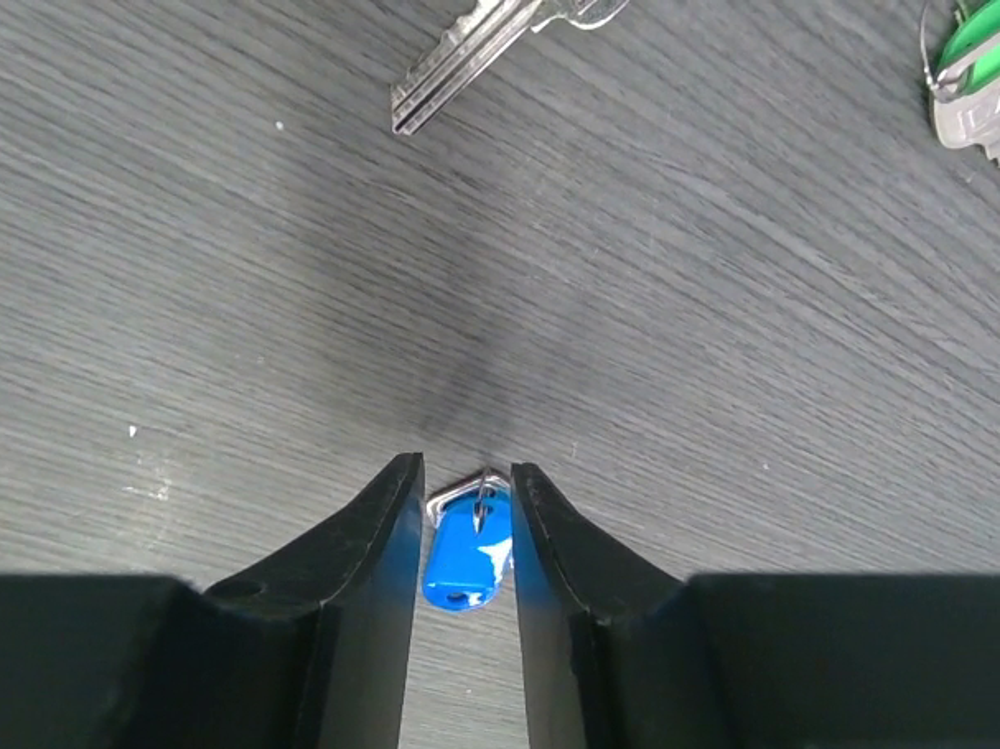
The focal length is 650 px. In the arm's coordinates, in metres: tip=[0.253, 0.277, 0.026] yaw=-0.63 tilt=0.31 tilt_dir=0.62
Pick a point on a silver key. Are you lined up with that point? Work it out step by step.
Silver key: pixel (481, 33)
Spot straight below the gripper: (459, 444)
Gap right in the image ≈ 0.005 m
Gap up in the image ≈ 0.089 m
Image right, in the arm's axes = (cos(yaw), sin(yaw)) = (cos(-0.63), sin(-0.63)) = (0.808, -0.589)
Image up, in the arm's axes = (-sin(yaw), cos(yaw)) = (0.589, 0.808)
Move = gap right × image right + gap up × image up = 0.005 × (0.808, -0.589) + 0.089 × (0.589, 0.808) = (0.056, 0.069) m
Goal = tip + move = (0.253, 0.277) + (0.056, 0.069) = (0.309, 0.346) m
Distance to move = √(0.056² + 0.069²) = 0.089 m
Lined up (within 0.02 m)? 0.089 ≥ 0.02, so no
